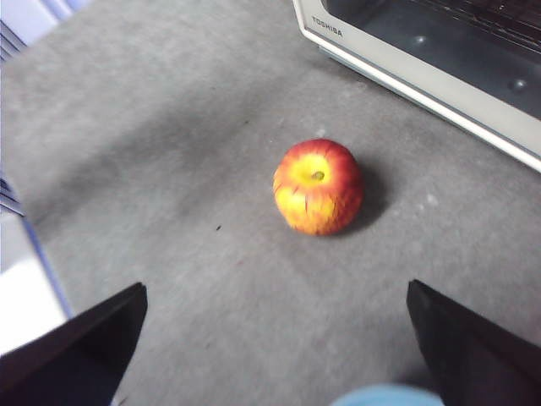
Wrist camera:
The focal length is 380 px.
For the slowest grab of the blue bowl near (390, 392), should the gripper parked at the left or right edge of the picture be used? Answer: left
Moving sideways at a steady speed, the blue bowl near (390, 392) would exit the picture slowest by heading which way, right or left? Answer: left
